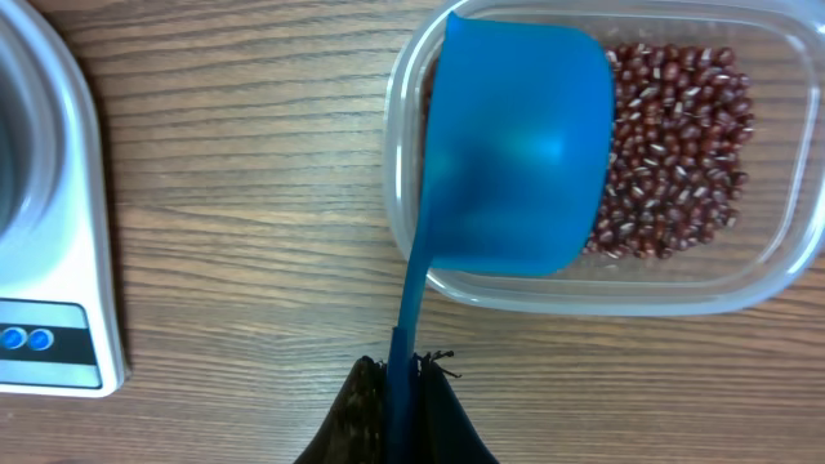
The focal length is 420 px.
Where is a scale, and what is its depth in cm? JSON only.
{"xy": [61, 349], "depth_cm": 22.4}
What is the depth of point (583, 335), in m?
0.239
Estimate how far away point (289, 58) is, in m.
0.208
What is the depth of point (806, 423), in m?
0.251
